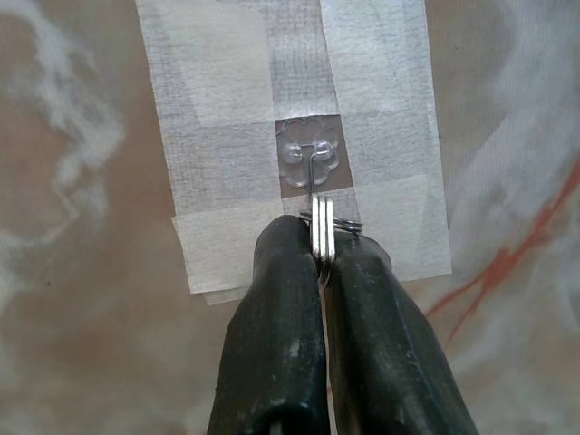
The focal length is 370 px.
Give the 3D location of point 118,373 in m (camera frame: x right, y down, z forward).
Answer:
(-0.064, 0.059, 0.132)

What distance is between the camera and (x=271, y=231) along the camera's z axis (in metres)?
0.104

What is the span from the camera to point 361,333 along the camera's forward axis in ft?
0.204

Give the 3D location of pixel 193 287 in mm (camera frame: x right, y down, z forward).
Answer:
(-35, 26, 128)

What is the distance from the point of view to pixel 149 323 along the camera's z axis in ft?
0.422

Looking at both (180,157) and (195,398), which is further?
(195,398)

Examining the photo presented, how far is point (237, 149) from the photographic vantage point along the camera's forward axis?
117 mm

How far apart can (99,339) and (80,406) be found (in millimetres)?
29

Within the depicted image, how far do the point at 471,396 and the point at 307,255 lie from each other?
0.146 meters

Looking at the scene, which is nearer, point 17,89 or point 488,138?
point 17,89

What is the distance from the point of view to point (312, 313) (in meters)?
0.064

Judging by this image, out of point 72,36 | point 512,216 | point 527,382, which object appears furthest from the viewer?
point 527,382

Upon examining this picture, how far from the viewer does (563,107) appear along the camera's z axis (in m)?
0.139

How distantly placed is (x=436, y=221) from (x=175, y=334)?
0.349 feet

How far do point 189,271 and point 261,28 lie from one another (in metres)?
0.081

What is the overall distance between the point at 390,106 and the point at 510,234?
0.077 m

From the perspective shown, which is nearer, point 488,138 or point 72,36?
point 72,36

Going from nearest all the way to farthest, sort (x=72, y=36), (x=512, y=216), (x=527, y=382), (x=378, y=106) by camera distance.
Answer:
1. (x=72, y=36)
2. (x=378, y=106)
3. (x=512, y=216)
4. (x=527, y=382)

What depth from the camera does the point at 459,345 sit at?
0.162 metres

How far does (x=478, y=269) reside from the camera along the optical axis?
15.2cm

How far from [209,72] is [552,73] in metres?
0.123

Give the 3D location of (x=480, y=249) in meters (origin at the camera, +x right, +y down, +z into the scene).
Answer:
(0.077, 0.015, 0.149)

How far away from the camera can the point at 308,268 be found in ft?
0.244
